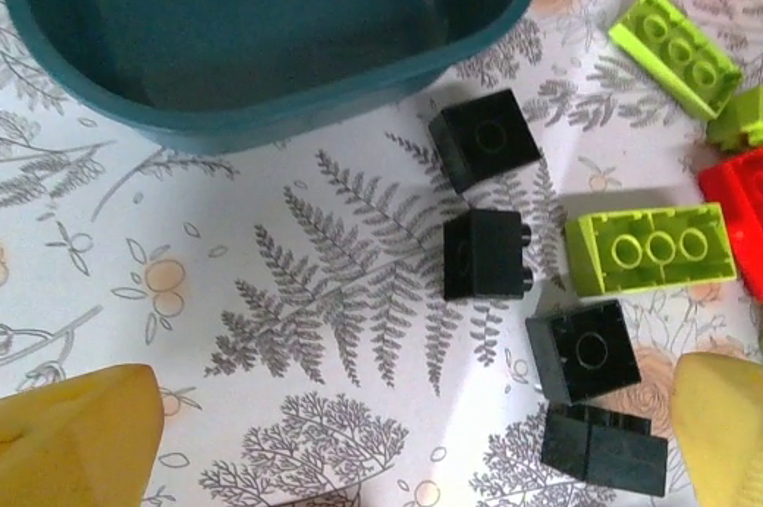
From the camera's view, relative to the teal tub at (370, 47), the black bricks is on the right.
The way the teal tub at (370, 47) must go, vertically in the frame, to land at the black bricks is down.
